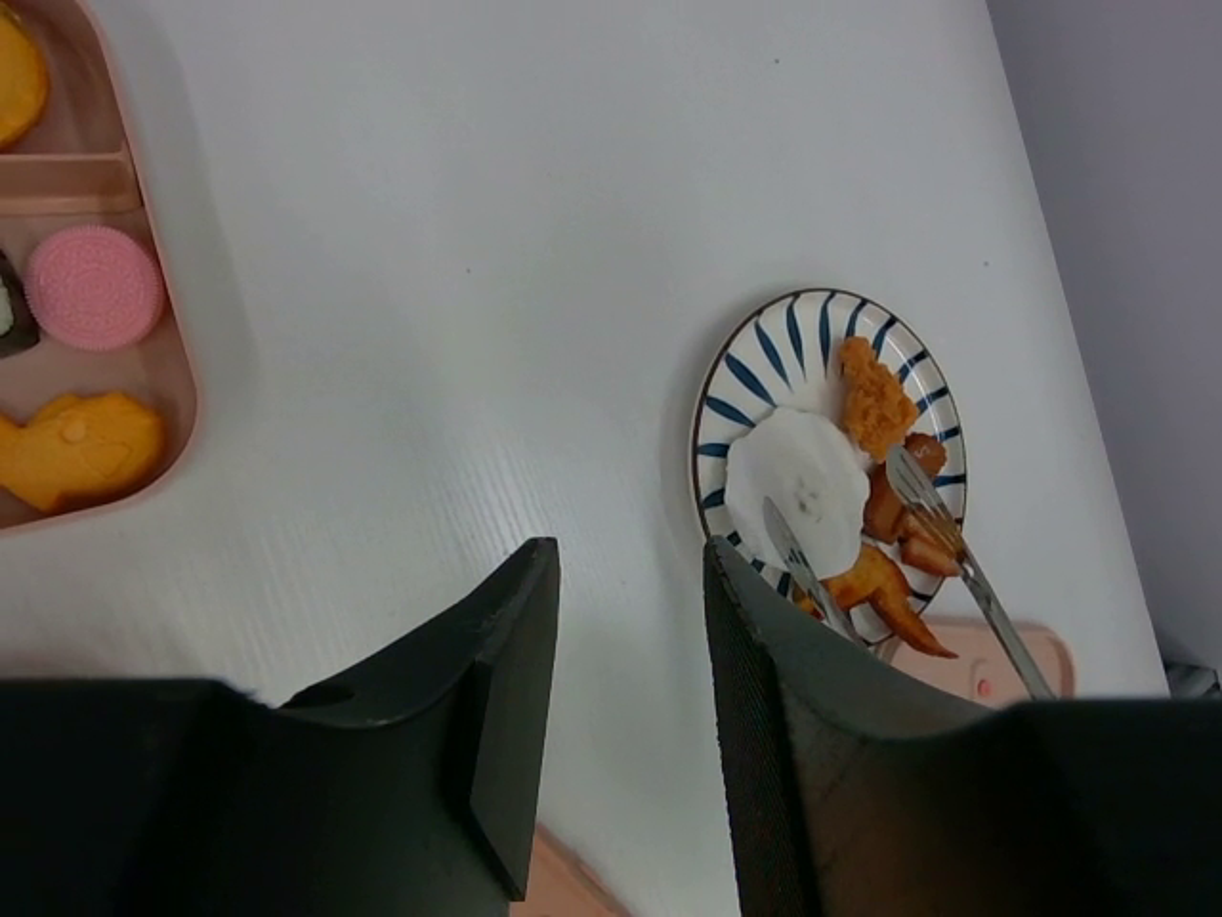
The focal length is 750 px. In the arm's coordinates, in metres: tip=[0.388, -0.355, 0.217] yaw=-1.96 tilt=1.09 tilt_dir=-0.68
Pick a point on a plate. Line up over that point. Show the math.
Plate: at (774, 363)
Where the gripper would land: (412, 560)
Offset right in the picture ≈ 0.191 m
Offset up in the picture ≈ 0.109 m
Picture right, in the arm's axes = (cos(yaw), sin(yaw)) = (cos(-1.96), sin(-1.96)) = (-0.379, -0.925)
Picture up, in the arm's axes = (-sin(yaw), cos(yaw)) = (0.925, -0.379)
Move = offset right · picture right + offset up · picture up = 0.191 · (-0.379, -0.925) + 0.109 · (0.925, -0.379) = (0.028, -0.218) m
Goal = tip + move = (0.388, -0.355) + (0.028, -0.218) = (0.416, -0.573) m
Distance to move = √(0.028² + (-0.218)²) = 0.220 m
Lined up already (within 0.02 m)? 0.220 ≥ 0.02, so no
